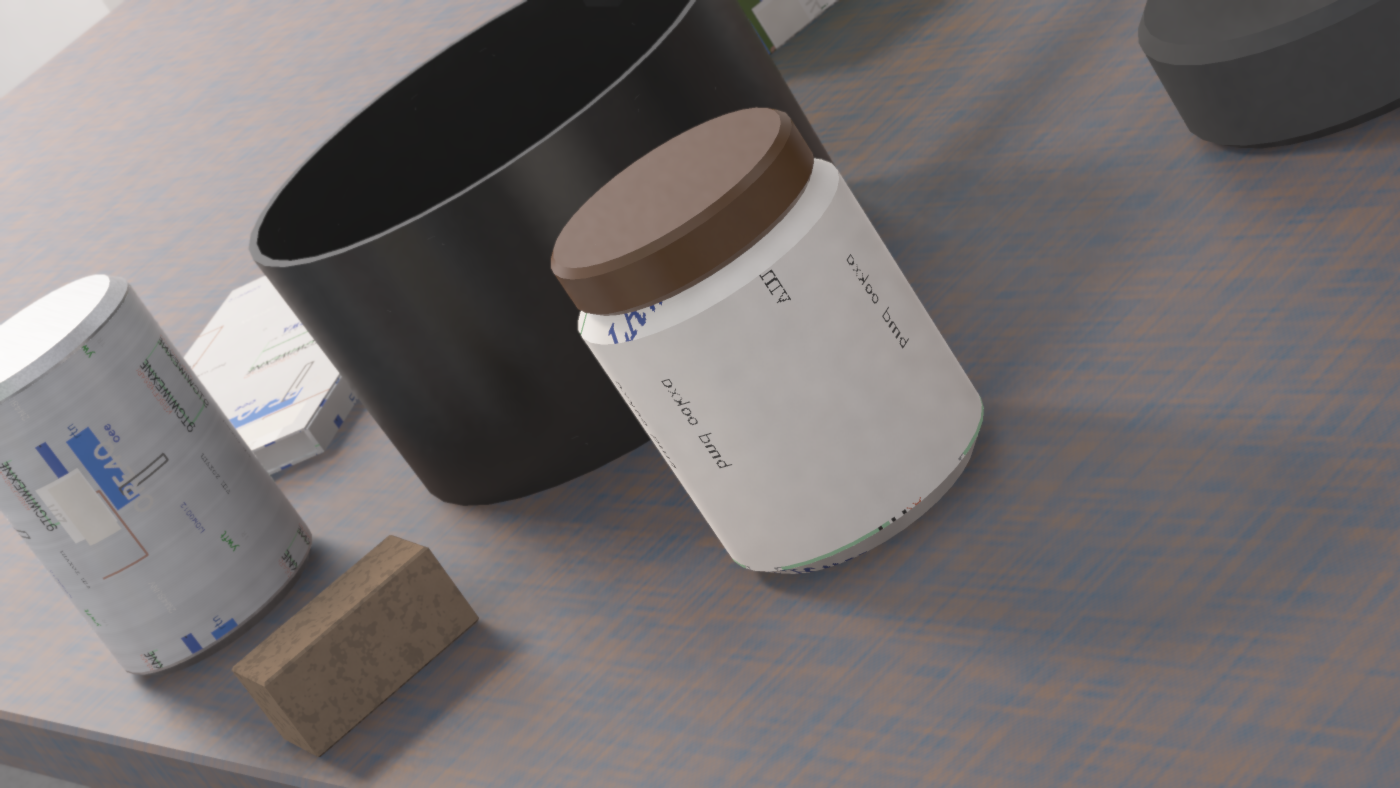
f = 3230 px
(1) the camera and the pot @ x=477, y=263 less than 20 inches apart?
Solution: No.
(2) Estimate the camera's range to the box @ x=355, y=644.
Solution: Estimated at 35.4 inches.
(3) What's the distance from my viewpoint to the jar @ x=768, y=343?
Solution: Estimated at 30.9 inches.
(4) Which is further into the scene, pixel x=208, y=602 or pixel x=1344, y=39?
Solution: It's pixel x=208, y=602.
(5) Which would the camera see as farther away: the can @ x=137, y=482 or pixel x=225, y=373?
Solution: Pixel x=225, y=373, by depth.
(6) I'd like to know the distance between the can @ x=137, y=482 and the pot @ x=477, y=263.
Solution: My estimate is 5.4 inches.
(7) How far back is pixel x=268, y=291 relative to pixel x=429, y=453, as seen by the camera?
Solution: 11.5 inches, approximately.
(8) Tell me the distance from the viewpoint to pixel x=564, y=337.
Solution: Roughly 37.1 inches.
